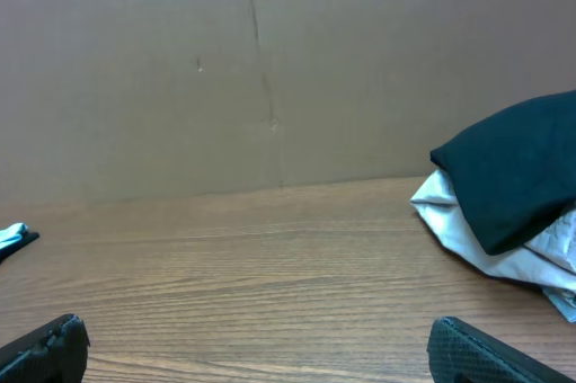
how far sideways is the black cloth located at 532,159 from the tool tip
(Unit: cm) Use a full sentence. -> Seen from the wrist camera, the black cloth located at 532,159 is offset from the fingertips by 22.5 cm to the right.
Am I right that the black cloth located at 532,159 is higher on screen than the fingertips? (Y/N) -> Y.
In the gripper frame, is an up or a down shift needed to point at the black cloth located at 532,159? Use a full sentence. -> In the end effector's frame, the vertical direction toward the black cloth located at 532,159 is down.
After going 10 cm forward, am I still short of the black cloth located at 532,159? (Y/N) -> Y.
